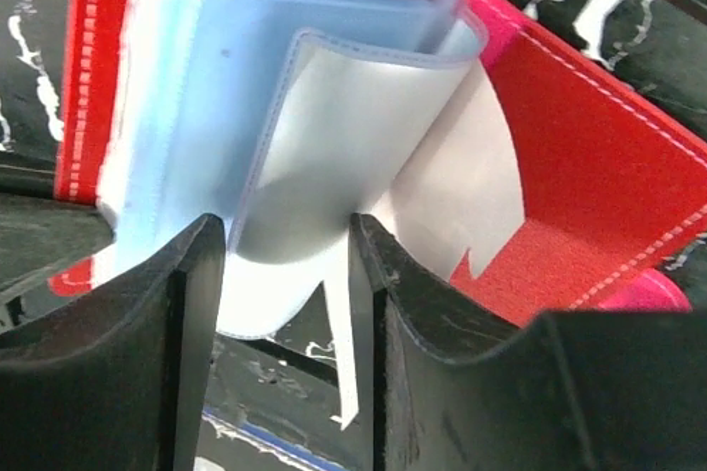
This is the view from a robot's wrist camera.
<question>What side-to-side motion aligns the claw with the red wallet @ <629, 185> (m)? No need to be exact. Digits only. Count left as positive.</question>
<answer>-0.08</answer>
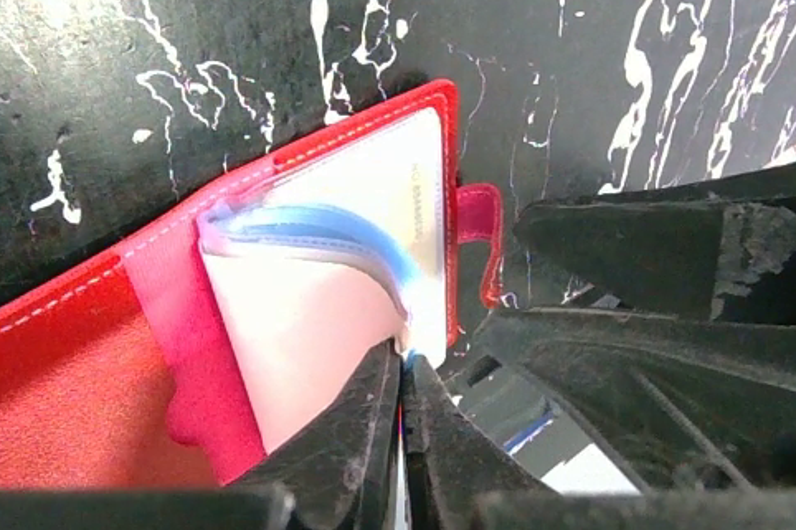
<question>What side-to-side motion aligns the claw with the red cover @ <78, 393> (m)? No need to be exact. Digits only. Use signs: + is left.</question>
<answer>0.07</answer>
